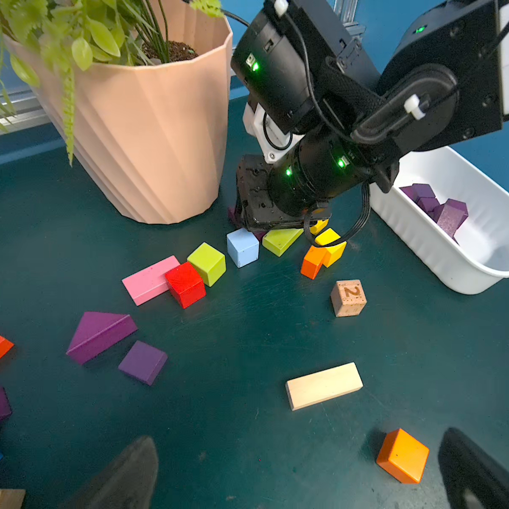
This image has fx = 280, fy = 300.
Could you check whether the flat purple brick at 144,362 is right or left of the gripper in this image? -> Left.
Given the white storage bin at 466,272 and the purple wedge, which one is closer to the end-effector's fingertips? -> The purple wedge.
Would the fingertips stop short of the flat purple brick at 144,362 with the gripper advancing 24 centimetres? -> No.
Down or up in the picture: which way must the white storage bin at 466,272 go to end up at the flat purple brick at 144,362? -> Down.
